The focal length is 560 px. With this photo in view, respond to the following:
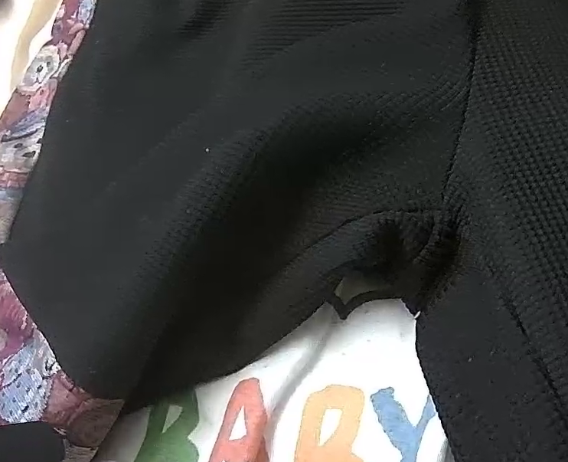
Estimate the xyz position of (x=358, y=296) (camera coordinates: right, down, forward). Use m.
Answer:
(0.023, 0.020, 0.174)

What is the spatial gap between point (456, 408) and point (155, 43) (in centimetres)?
22.8

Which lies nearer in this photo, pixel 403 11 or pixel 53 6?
pixel 403 11

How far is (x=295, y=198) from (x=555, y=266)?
3.31 inches

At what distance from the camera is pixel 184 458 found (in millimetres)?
175

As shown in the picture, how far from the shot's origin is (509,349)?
137 mm

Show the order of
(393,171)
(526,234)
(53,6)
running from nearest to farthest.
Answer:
(526,234)
(393,171)
(53,6)

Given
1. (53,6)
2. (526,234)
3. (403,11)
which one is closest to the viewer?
(526,234)

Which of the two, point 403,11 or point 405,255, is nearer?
point 405,255

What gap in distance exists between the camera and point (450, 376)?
0.459ft

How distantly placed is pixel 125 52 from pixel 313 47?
11.6 centimetres

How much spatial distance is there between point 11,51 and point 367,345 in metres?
0.349

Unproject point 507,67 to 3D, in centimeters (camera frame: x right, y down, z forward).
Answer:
(7.6, -5.8, 18.1)

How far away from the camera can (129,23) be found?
0.292 meters

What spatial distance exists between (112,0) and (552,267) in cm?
27.8

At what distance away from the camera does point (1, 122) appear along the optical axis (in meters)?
0.332

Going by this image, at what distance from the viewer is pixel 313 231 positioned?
0.182 m

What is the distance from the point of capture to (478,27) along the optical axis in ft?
0.641

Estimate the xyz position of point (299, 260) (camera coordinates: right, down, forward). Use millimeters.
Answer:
(5, 9, 179)

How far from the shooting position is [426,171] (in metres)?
0.172

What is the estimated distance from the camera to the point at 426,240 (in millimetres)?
162

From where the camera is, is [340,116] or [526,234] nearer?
[526,234]
